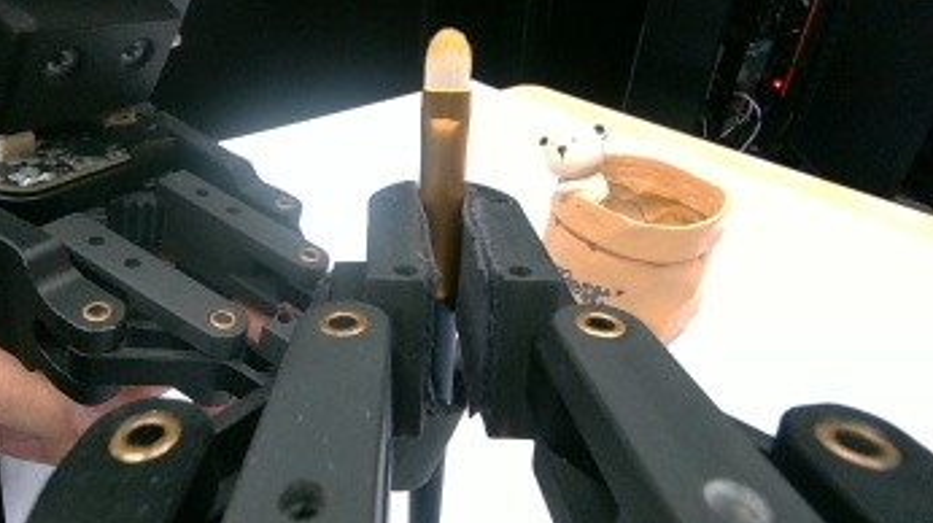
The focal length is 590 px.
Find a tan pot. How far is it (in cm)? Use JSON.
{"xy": [632, 243], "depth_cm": 25.4}
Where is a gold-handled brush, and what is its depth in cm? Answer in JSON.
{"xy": [446, 109], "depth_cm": 9.4}
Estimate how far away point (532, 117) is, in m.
0.572
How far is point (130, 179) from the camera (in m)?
0.143
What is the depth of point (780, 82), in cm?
175.1
